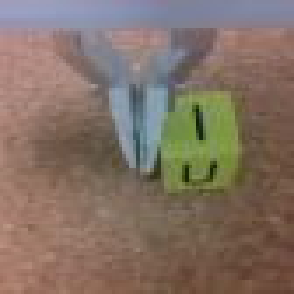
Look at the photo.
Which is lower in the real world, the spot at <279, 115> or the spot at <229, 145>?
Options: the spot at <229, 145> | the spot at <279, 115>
the spot at <279, 115>
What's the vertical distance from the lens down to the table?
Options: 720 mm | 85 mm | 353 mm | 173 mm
173 mm
